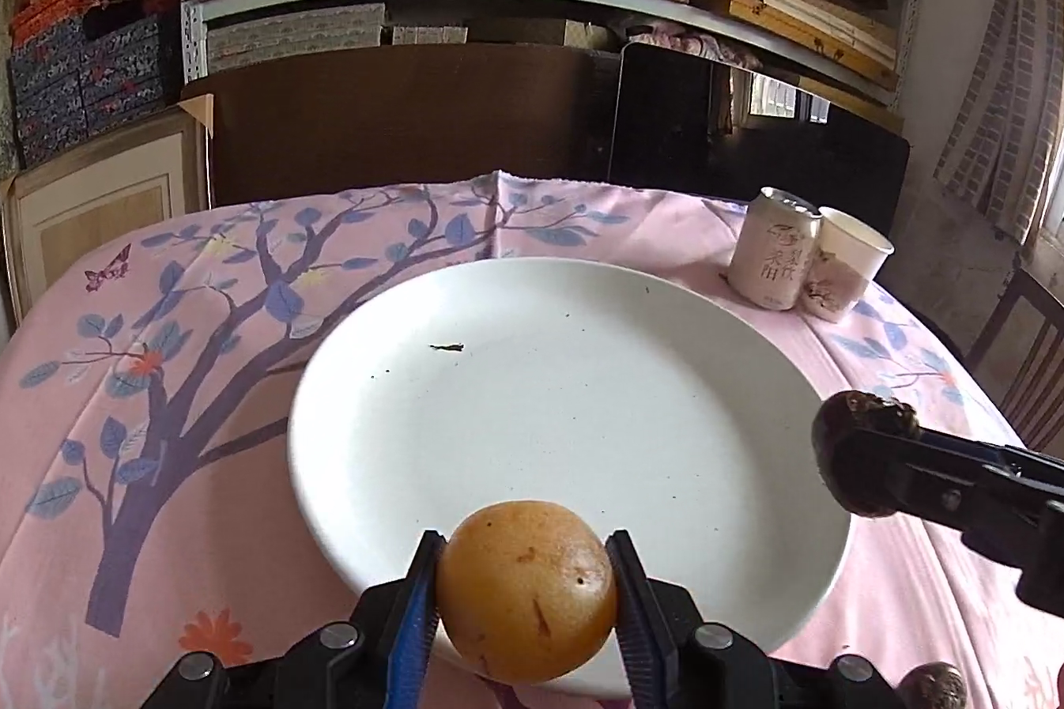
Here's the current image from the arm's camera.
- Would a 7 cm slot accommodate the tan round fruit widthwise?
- Yes.
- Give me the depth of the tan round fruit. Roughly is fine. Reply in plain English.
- The depth is 9 cm.
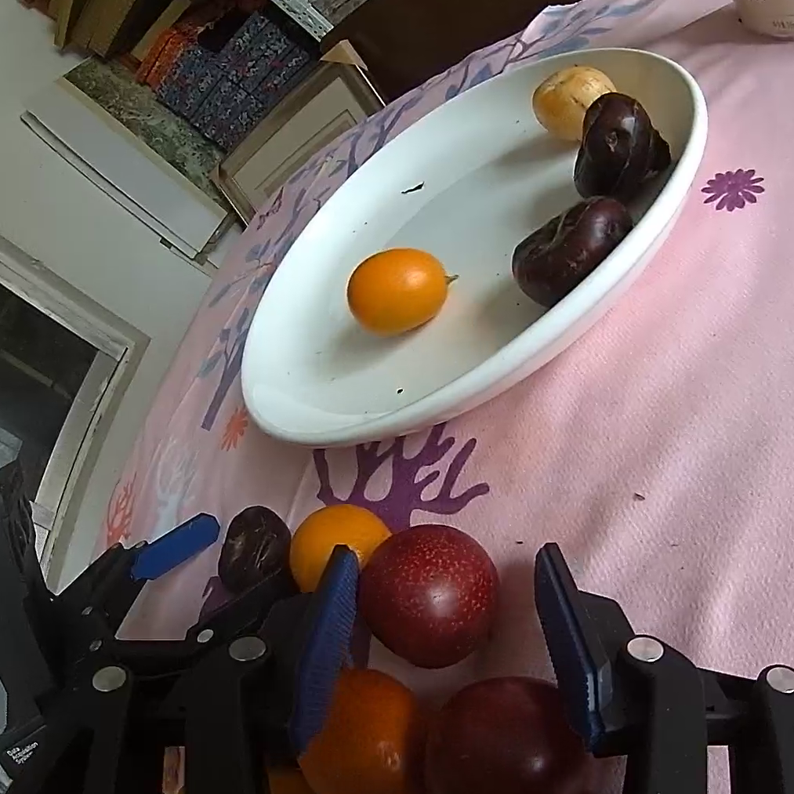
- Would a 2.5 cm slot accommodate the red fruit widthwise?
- No.
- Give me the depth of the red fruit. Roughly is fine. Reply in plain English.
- The depth is 10 cm.
